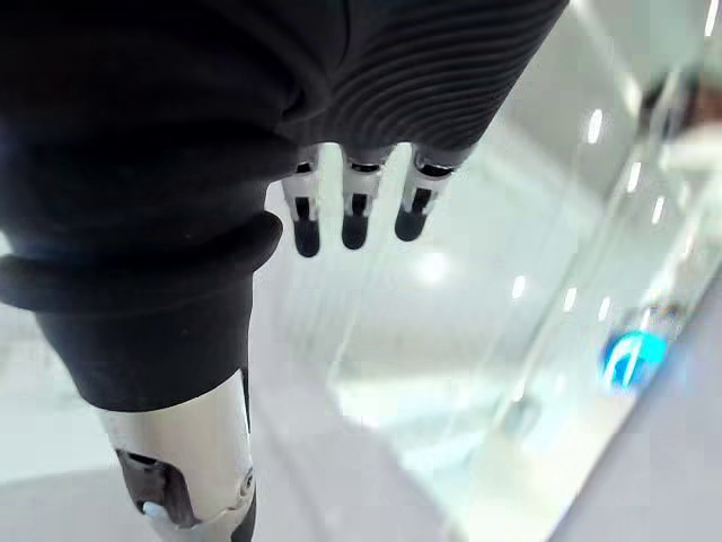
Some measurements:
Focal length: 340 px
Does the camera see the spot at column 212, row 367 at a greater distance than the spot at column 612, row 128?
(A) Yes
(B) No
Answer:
B
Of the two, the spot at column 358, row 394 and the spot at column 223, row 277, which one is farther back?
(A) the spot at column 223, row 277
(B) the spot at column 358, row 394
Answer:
B
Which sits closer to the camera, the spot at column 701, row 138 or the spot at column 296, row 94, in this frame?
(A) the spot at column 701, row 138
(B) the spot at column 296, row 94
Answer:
B
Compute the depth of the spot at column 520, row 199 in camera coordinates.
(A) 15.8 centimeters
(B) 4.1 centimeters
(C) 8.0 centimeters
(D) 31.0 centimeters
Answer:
D
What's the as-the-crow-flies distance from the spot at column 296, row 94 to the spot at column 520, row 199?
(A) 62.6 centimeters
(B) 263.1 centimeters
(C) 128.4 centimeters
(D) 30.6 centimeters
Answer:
D
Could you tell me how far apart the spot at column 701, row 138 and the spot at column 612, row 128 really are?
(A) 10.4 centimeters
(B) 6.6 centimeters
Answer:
B
